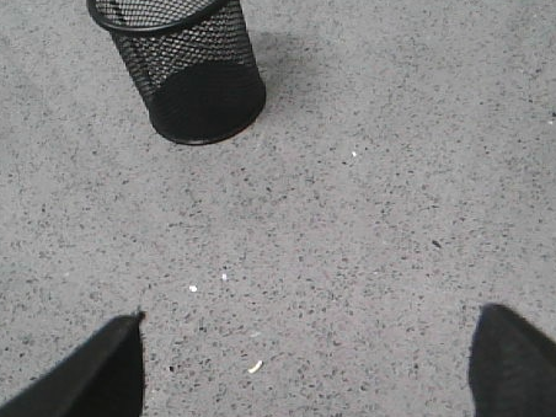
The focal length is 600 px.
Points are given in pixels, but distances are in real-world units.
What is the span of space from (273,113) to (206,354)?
0.563 feet

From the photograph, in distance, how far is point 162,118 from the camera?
1.293 feet

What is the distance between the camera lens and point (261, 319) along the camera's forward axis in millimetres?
318

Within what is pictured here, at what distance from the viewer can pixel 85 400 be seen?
0.087m

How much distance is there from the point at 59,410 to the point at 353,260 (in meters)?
0.256

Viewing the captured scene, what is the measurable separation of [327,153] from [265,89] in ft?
0.250

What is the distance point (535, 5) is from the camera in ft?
1.407

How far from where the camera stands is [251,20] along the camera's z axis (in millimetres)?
473

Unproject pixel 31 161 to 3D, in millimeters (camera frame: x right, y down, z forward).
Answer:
(-165, -32, 415)

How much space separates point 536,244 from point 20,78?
388mm

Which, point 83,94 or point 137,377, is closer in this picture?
point 137,377

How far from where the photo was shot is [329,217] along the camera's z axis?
13.73 inches

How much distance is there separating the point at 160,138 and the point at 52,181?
74 mm

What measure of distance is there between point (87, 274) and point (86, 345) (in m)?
0.263

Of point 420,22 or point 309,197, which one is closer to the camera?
point 309,197

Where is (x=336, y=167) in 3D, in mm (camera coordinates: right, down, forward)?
(36, -25, 370)

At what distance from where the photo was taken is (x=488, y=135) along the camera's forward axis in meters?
0.365

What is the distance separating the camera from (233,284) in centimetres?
33.3

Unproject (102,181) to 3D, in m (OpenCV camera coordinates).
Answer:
(-0.112, -0.018, 0.395)

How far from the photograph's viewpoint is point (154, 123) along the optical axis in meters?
0.408

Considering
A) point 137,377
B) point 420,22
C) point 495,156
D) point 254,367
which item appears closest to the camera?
point 137,377

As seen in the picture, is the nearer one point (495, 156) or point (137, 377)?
point (137, 377)

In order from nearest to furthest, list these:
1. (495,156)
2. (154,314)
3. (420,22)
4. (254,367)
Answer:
(254,367), (154,314), (495,156), (420,22)
